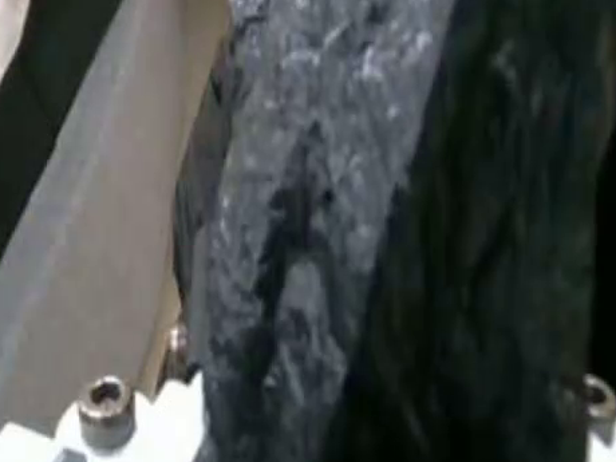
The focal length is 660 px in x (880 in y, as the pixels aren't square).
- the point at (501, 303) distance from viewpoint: 6.6 cm
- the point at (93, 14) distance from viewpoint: 65.0 cm
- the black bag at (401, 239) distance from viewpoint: 6.1 cm
